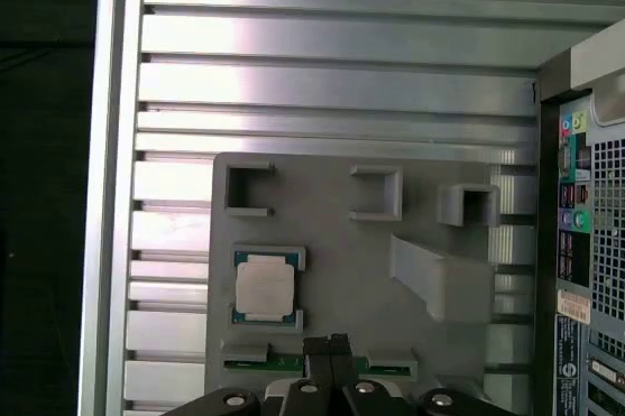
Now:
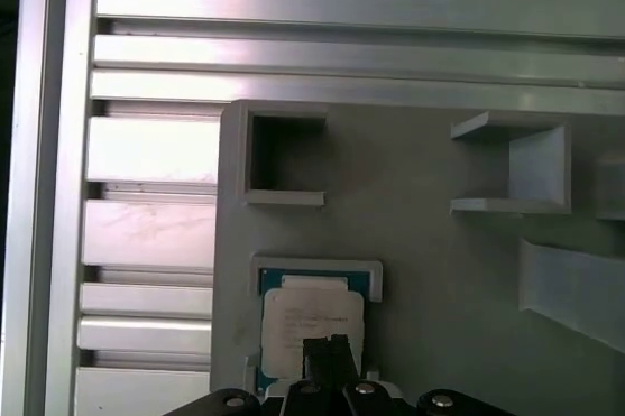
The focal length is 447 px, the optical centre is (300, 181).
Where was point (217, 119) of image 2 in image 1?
[211, 162]
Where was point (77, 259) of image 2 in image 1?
[128, 247]
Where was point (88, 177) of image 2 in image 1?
[133, 198]
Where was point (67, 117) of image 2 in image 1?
[121, 162]
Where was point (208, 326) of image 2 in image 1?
[205, 287]
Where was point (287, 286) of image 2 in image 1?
[251, 261]
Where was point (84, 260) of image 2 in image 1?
[132, 247]
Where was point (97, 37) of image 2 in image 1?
[139, 113]
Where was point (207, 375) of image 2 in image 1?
[204, 315]
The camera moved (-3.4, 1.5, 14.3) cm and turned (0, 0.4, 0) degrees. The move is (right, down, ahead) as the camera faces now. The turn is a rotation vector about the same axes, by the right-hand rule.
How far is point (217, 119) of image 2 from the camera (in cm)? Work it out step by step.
In image 1: (211, 162)
Lens distortion: small
Corrected for the turn = (211, 162) rotated by (0, -0.4, 0) degrees = (208, 162)
Parallax in y = 162 - 119 = 43 px
Pixels from centre = 162 - 181 = -19 px
Depth = (focal length * move down - pixels from centre * move ahead) / parallax = (447 * 1.5 - (-19) * 14.3) / 43 = (670.5 - (-271.7)) / 43 = 942.2 / 43 = 21.9 cm
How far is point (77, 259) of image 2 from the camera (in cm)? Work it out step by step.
In image 1: (128, 247)
Lens distortion: small
Corrected for the turn = (128, 247) rotated by (0, -0.4, 0) degrees = (124, 247)
Parallax in x = 124 - 77 = 47 px
Pixels from centre = 124 - 300 = -176 px
Depth = (focal length * move right - pixels from centre * move ahead) / parallax = (447 * (-3.4) - (-176) * 14.3) / 47 = (-1519.8 - (-2516.8)) / 47 = 997 / 47 = 21.2 cm
